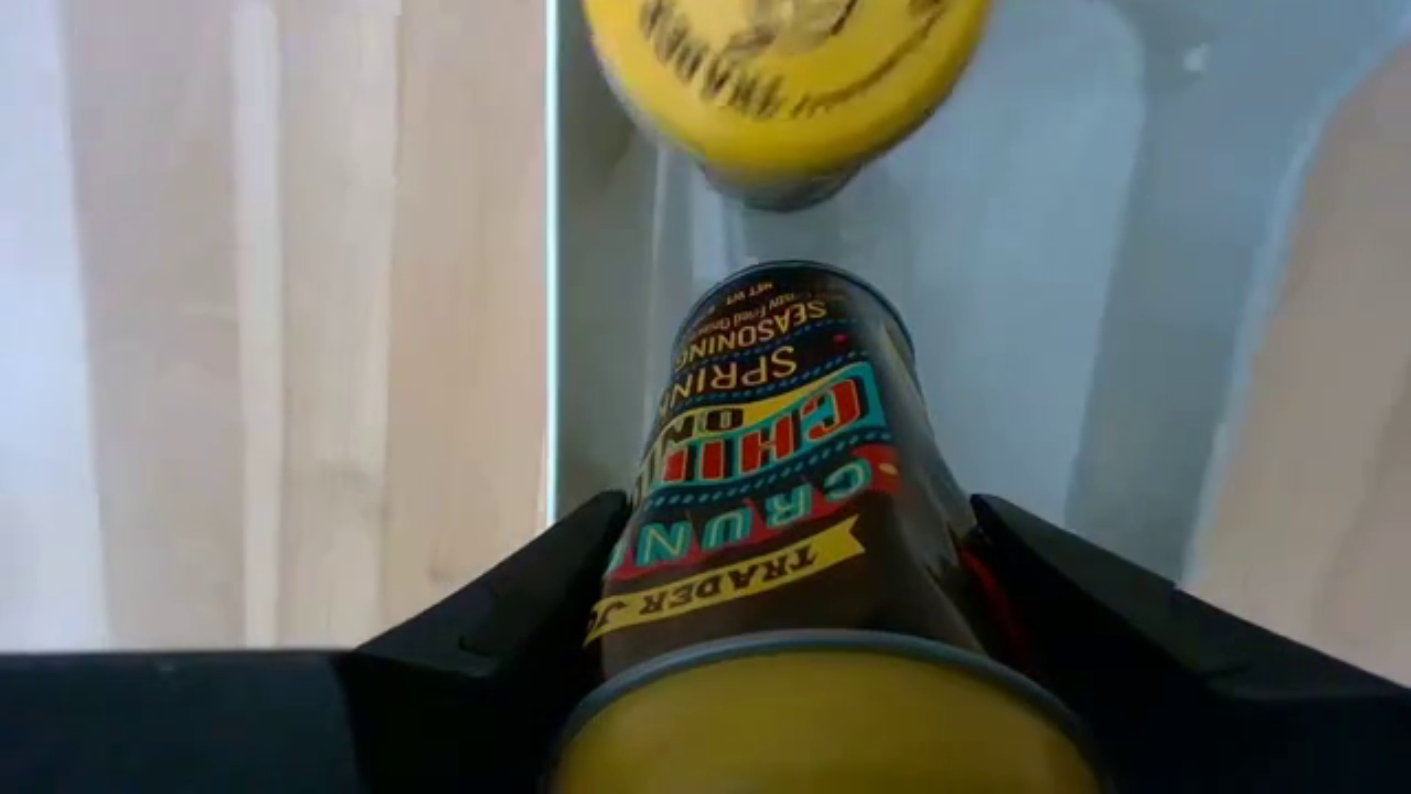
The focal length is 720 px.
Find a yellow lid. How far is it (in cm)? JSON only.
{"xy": [785, 87], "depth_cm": 8.0}
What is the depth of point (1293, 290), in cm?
19.1
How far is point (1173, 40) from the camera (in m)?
0.178
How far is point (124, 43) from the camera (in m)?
0.192
